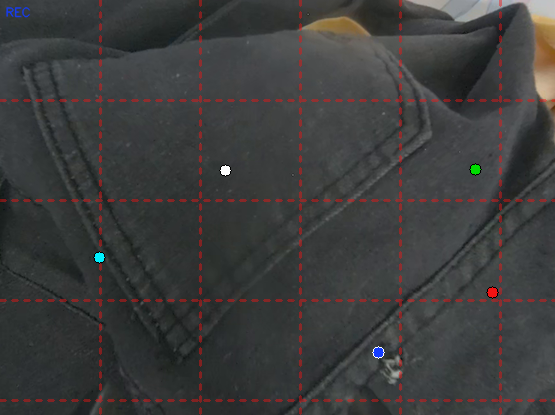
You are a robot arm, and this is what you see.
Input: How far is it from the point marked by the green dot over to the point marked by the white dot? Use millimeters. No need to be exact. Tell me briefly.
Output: About 88 mm, straight-line.
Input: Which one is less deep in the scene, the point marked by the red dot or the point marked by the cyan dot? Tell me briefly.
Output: It looks like the point marked by the cyan dot is nearer.
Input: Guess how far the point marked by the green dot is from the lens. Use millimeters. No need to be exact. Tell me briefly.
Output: The depth is 158 mm.
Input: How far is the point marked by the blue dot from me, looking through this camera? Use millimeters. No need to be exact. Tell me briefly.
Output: Somewhere near 152 mm.
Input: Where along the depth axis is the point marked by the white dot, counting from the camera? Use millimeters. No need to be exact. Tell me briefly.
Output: Roughly 138 mm.
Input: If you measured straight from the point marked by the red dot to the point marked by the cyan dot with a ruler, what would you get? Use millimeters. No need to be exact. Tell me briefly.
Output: Straight line: 143 mm.
